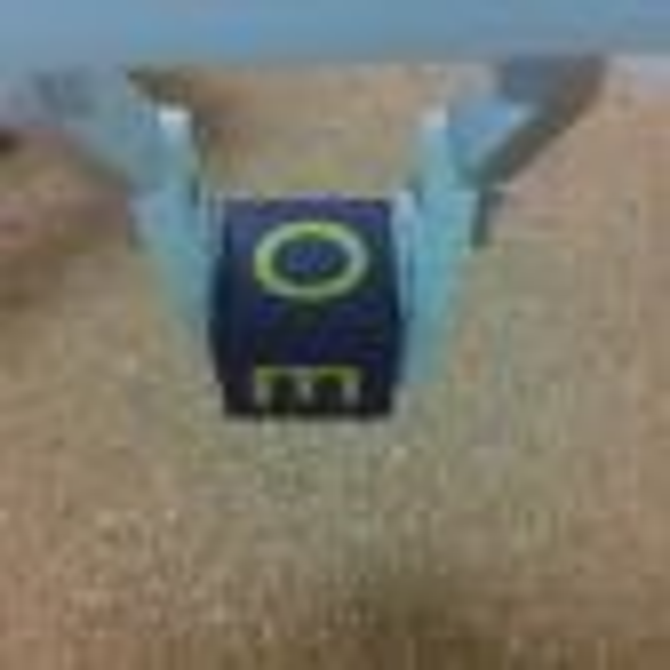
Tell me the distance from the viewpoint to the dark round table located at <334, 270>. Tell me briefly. I don't see any dark round table in this image.
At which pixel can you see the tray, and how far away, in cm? The camera can't see the tray from here.
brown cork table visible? yes
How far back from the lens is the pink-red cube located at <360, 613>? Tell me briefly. This photo doesn't show any pink-red cube.
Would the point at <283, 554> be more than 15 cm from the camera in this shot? yes
